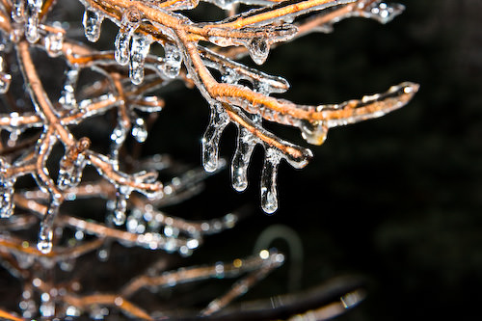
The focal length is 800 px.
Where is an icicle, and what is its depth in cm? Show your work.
Pixel: (213, 137)
Endpoints: (207, 171), (219, 104)
Apparent span = √((219 − 207)² + (171 − 104)²) = 68 px
Actual span ≈ 2.4 cm
Depth = focal length × actual span / apparent span = 800 × 2.4 / 68 = 28.2 cm
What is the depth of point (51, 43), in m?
0.37
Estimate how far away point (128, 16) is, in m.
0.29
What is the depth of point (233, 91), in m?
0.26
